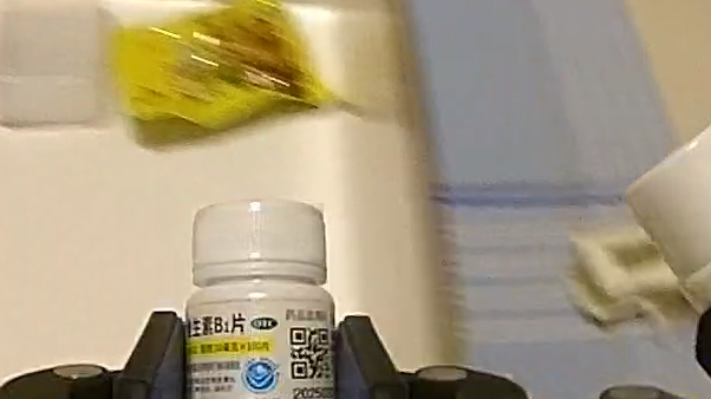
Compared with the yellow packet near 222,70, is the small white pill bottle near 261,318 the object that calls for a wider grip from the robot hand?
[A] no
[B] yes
[A] no
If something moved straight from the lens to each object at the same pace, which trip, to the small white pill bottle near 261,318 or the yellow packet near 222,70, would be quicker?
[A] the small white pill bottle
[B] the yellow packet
[A] the small white pill bottle
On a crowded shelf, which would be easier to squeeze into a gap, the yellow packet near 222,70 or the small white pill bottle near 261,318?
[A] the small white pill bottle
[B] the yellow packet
[A] the small white pill bottle
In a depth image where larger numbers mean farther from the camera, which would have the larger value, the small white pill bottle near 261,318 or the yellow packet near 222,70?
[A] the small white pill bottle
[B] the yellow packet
[B] the yellow packet
